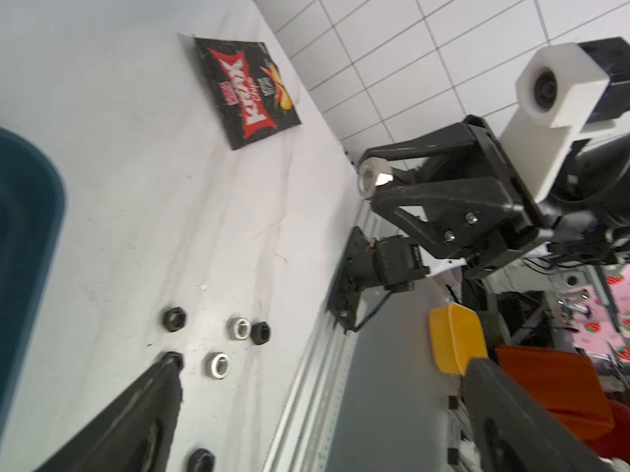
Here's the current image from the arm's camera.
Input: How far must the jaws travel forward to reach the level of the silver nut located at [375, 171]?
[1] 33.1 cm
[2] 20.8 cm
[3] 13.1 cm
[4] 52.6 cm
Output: [3]
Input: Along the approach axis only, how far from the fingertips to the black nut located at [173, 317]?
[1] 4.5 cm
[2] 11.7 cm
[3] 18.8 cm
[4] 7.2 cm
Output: [3]
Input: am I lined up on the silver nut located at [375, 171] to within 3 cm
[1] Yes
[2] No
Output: [2]
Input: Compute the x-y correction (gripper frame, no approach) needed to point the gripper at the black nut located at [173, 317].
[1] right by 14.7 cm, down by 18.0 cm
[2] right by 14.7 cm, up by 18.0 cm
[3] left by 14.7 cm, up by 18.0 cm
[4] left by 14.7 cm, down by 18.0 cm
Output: [4]
